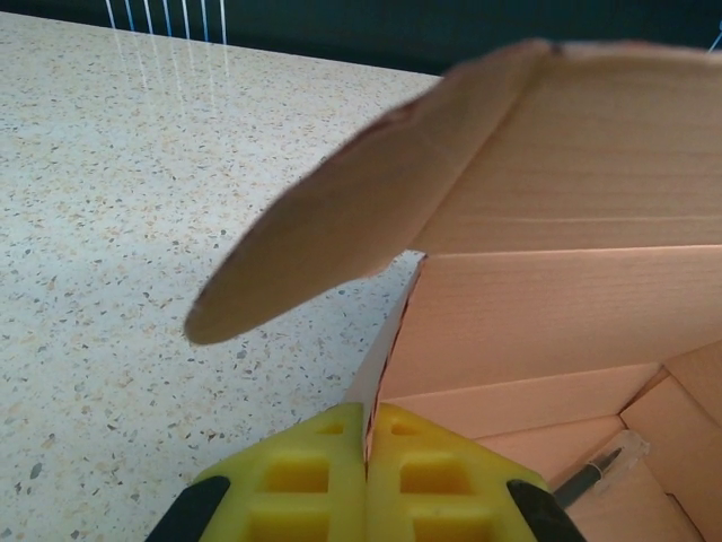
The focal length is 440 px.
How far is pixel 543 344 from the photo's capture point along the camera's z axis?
130mm

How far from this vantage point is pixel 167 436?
0.575ft

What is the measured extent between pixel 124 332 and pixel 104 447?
5.4cm

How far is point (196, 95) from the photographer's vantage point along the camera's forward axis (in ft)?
1.18

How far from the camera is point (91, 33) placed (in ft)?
1.34

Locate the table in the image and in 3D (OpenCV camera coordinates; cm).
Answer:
[135, 226], at (-12.9, -2.5, 25.0)

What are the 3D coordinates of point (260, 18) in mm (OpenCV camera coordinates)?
(-102, -253, 439)

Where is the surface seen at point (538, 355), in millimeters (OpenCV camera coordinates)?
(56, 27, 138)

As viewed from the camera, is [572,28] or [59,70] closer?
[59,70]

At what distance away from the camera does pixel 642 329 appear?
0.447ft

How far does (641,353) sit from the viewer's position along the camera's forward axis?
0.531 feet

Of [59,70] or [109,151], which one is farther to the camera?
[59,70]

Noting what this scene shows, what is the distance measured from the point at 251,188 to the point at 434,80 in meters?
0.26

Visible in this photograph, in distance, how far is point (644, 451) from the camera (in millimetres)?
194

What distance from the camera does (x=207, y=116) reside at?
339 millimetres

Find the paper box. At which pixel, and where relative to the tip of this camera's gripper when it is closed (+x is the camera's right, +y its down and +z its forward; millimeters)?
[564,305], offset (49, -26, 15)

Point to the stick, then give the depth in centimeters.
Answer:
(589,479), 18.5 centimeters

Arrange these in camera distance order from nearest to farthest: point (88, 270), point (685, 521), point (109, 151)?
1. point (685, 521)
2. point (88, 270)
3. point (109, 151)

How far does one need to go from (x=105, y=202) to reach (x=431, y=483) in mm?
261
